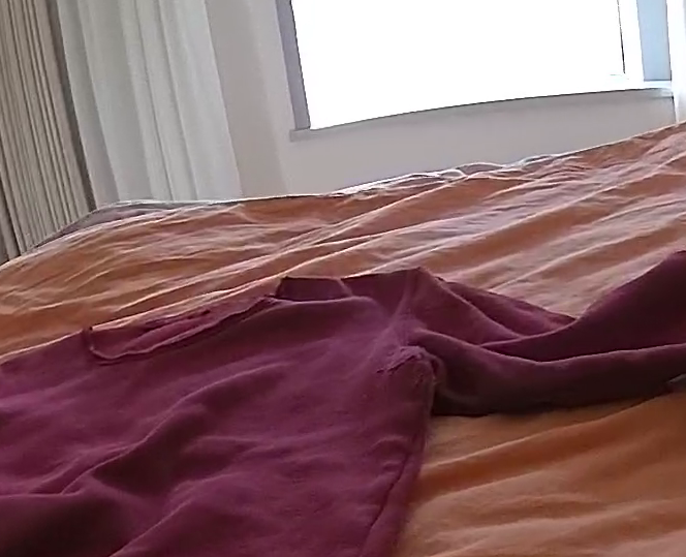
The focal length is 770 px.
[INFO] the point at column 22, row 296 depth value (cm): 76.9
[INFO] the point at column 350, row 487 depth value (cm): 30.2
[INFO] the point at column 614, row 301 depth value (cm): 37.1
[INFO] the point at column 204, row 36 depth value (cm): 276.0
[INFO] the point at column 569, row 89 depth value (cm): 291.6
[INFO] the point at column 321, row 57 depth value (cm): 312.8
